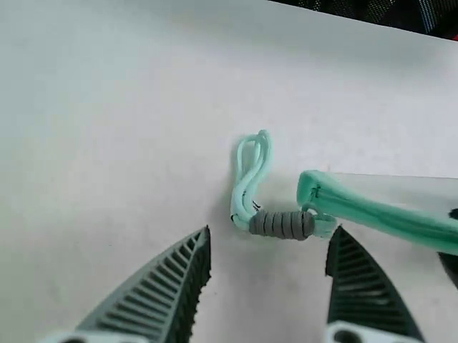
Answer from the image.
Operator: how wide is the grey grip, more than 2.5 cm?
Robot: no
